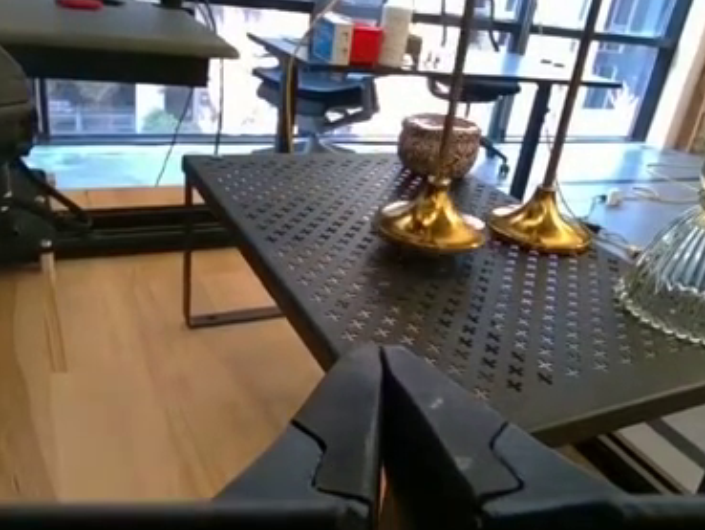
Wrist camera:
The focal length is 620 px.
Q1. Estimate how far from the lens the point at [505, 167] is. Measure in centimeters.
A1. 388.1 cm

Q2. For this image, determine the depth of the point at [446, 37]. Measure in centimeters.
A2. 359.8 cm

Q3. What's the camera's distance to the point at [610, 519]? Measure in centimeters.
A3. 3.7 cm

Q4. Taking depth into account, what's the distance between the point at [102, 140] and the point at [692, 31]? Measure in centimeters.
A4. 419.9 cm

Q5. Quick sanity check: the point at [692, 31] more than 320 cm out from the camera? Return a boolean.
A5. true

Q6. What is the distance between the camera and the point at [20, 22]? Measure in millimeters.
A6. 858 mm

